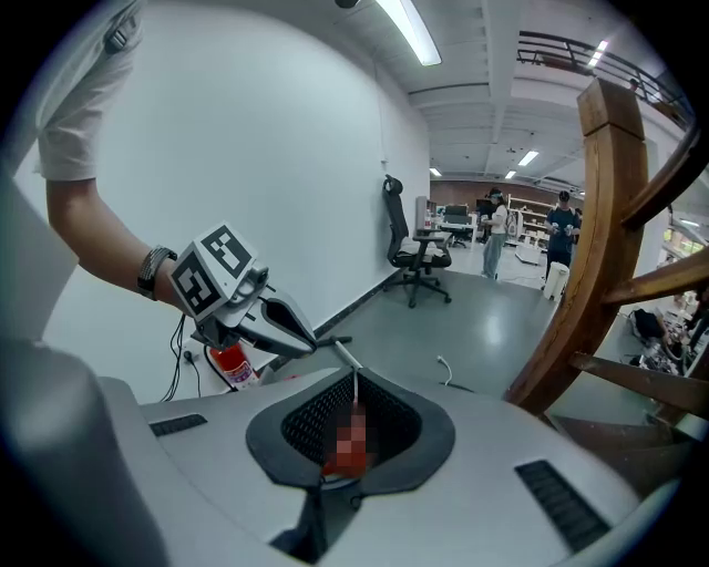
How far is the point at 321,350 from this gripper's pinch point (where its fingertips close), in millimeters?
1020

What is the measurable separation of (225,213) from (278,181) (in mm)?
301

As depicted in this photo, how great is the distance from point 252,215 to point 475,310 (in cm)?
179.4

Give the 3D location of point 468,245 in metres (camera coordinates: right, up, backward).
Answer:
(3.571, 1.299, -4.725)

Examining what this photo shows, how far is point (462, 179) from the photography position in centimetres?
475.6

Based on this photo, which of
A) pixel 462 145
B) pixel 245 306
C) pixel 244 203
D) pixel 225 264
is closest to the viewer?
pixel 225 264

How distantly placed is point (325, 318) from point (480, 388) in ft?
3.488

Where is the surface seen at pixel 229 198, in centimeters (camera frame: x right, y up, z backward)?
(-51.9, 35.8, -54.7)

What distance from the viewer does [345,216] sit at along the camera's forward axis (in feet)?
3.697

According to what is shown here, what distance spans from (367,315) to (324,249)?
0.663 m

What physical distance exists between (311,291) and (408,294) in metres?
1.053

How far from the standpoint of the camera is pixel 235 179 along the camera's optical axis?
53.9 centimetres

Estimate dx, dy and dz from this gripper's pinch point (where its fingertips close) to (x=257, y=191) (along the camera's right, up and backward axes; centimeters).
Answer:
(-43.6, 47.8, -52.3)

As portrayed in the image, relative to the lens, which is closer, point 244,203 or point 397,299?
point 244,203

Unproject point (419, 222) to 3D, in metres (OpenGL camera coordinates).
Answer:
(0.924, 0.939, -2.298)

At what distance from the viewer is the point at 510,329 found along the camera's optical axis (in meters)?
1.056

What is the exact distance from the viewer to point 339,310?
1305mm

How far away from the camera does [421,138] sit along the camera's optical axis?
2023mm

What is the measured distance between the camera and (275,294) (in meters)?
0.229

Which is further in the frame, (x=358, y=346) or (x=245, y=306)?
(x=358, y=346)

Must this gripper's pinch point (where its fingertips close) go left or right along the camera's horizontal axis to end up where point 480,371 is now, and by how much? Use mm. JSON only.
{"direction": "right", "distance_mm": 733}

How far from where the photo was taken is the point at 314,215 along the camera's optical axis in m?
0.920

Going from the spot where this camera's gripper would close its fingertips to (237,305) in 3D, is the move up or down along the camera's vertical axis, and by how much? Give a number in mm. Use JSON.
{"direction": "up", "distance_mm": 32}

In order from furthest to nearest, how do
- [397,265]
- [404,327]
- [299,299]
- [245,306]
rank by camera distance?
1. [397,265]
2. [404,327]
3. [299,299]
4. [245,306]

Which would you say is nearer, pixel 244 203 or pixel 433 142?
pixel 244 203

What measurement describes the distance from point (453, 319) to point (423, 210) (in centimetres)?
165.1

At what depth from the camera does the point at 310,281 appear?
100.9 cm
